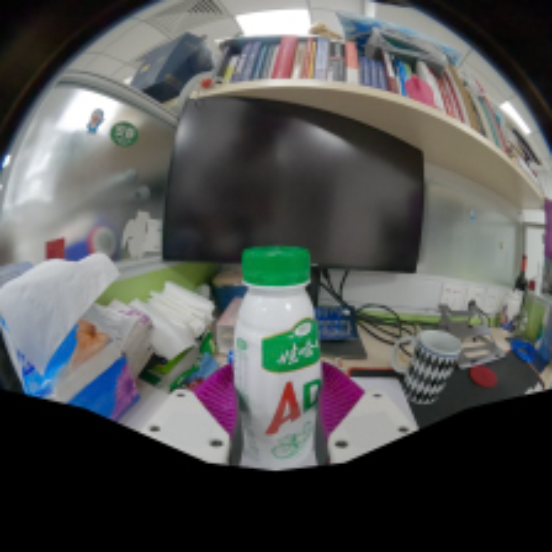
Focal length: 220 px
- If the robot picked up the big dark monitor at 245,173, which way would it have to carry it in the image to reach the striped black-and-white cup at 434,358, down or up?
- down
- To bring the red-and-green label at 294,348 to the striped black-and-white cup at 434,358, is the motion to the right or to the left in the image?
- right
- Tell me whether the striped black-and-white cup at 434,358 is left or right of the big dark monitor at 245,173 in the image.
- right
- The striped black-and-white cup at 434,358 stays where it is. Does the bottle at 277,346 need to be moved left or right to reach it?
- right
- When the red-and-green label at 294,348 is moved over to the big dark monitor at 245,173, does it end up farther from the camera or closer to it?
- farther
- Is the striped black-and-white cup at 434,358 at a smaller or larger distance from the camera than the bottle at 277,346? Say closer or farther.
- farther
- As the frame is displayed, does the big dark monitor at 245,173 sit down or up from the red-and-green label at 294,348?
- up
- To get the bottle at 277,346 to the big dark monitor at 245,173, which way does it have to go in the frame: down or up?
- up
